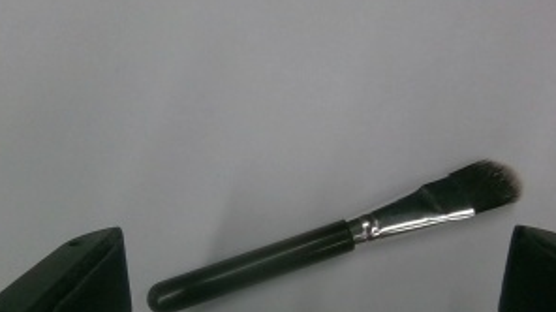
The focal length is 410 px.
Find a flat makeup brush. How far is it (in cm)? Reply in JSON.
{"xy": [316, 247], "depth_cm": 14.4}
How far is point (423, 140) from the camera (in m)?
0.161
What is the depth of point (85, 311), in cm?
7.4
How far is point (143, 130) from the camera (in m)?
0.160
